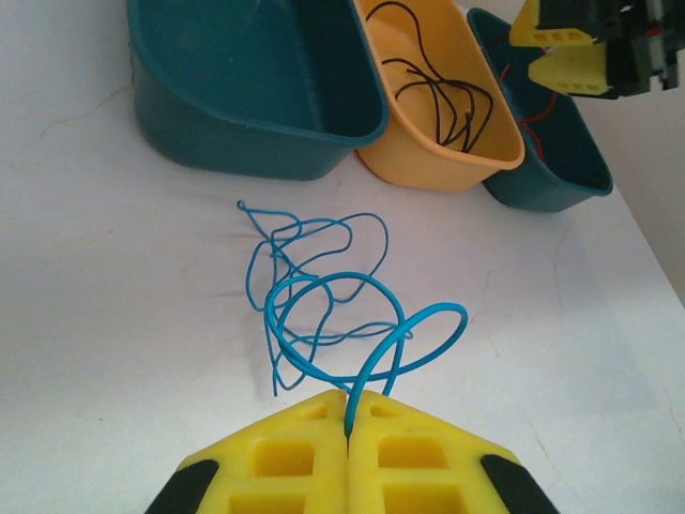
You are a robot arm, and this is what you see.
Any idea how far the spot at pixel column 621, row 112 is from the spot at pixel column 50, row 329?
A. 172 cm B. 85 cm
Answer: B
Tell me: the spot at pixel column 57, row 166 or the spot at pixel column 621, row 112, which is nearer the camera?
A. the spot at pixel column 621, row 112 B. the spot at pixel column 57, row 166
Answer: B
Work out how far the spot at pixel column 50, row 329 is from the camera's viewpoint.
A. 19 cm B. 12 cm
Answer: A
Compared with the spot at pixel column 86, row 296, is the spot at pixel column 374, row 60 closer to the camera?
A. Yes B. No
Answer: B
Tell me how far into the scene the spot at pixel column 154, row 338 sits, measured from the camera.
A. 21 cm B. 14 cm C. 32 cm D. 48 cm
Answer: A
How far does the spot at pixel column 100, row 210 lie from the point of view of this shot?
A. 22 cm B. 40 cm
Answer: A
